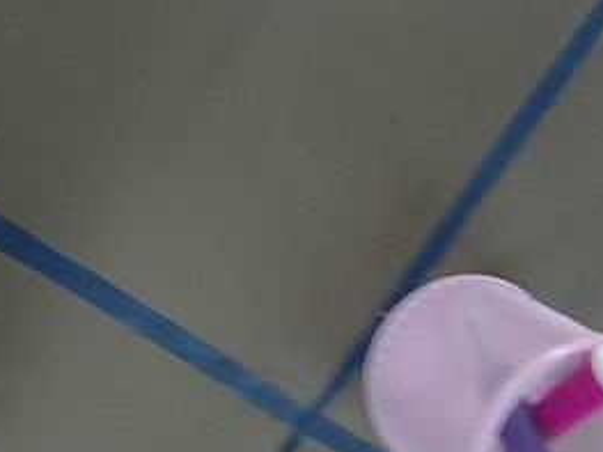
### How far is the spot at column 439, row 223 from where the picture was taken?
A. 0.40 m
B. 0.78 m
A. 0.40 m

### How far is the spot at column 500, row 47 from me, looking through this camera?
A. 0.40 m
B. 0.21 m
A. 0.40 m

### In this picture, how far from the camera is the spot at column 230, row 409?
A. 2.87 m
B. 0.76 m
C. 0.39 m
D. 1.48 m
C. 0.39 m

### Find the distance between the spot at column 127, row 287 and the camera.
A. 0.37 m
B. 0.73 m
A. 0.37 m

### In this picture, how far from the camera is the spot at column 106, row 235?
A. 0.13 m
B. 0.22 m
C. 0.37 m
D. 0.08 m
C. 0.37 m

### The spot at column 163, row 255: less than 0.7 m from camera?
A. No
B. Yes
B. Yes

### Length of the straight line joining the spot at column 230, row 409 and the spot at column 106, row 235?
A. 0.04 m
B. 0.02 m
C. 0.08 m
C. 0.08 m

